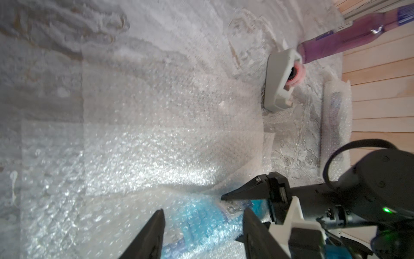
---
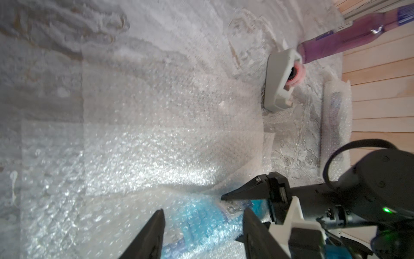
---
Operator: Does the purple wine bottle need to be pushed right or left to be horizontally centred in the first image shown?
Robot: left
